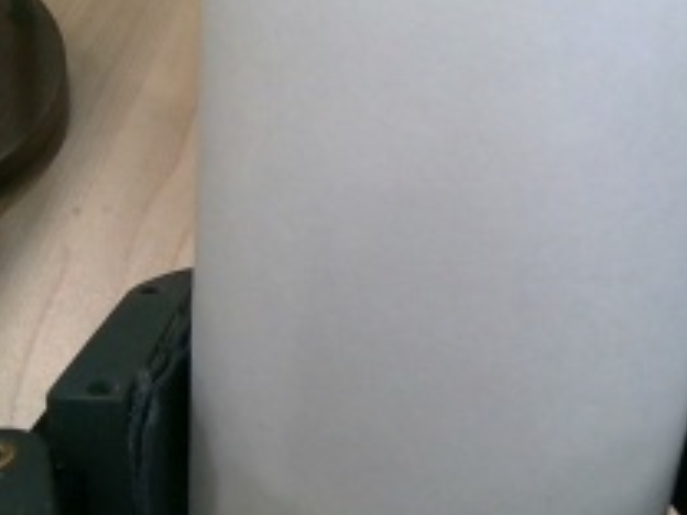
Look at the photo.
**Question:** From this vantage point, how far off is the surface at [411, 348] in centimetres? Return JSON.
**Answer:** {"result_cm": 6.2}

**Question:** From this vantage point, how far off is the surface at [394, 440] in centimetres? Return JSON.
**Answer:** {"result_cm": 6.4}

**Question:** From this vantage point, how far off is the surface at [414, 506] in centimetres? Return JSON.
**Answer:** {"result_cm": 6.5}

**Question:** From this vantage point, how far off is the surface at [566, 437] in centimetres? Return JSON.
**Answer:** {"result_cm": 6.4}

